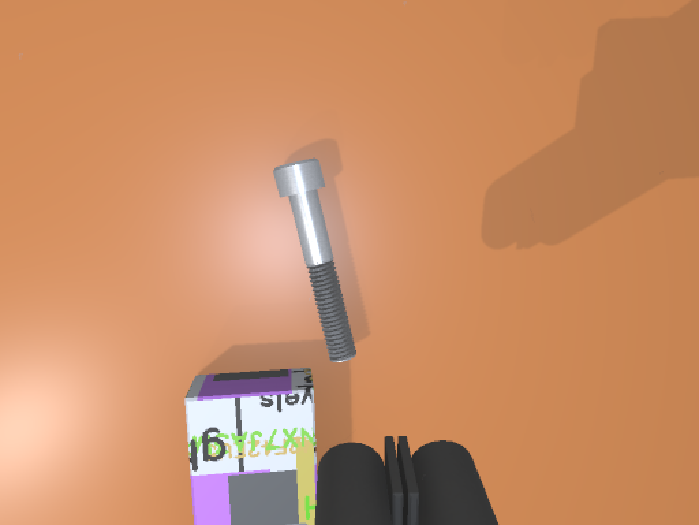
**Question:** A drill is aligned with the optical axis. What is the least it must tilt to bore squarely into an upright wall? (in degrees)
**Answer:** 80

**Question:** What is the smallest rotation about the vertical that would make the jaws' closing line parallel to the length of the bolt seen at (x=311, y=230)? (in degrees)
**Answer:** 77

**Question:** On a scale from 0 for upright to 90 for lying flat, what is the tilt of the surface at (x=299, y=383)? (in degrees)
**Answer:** 1

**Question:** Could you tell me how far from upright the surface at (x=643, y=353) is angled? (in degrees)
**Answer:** 90

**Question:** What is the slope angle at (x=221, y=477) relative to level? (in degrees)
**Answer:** 0

